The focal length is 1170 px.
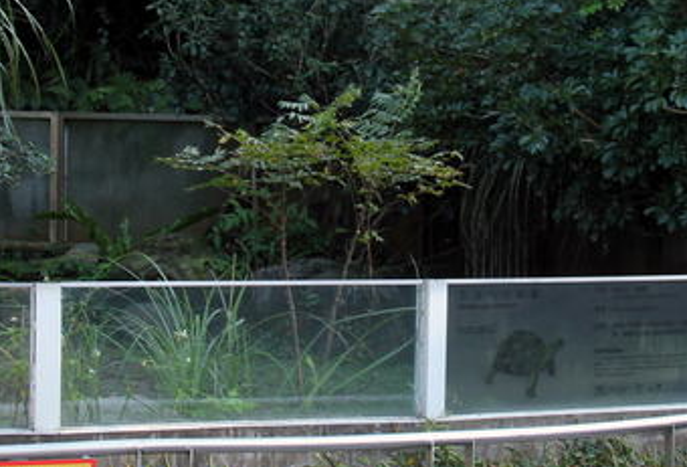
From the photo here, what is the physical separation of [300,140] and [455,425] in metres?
2.32

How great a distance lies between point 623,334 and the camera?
7.34 m

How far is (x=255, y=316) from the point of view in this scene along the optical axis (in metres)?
6.58

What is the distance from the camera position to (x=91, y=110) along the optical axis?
1285 centimetres

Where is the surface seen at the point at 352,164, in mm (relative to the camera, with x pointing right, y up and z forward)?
(63, 499, 8567)

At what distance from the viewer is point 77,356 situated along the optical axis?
20.5ft

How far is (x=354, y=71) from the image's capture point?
11.5 metres

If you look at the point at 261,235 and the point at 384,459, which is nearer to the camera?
the point at 384,459

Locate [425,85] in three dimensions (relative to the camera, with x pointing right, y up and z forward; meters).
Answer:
(0.68, 1.23, 9.88)

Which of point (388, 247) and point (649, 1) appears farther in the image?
point (388, 247)

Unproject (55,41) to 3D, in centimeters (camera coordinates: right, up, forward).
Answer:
(-330, 220, 1335)

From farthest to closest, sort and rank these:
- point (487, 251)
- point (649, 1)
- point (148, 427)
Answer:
point (487, 251) → point (649, 1) → point (148, 427)

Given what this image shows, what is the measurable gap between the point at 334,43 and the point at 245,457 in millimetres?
6458

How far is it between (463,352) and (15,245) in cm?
613

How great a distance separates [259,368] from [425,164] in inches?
93.0

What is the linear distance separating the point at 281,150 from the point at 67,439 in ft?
9.01

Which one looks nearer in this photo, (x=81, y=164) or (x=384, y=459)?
(x=384, y=459)

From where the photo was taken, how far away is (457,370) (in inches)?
272

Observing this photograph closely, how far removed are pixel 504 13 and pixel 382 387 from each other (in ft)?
11.9

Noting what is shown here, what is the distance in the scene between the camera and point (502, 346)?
705 centimetres

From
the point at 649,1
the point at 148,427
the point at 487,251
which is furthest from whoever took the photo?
the point at 487,251

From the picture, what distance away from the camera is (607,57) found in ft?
28.8

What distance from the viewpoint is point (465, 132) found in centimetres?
972
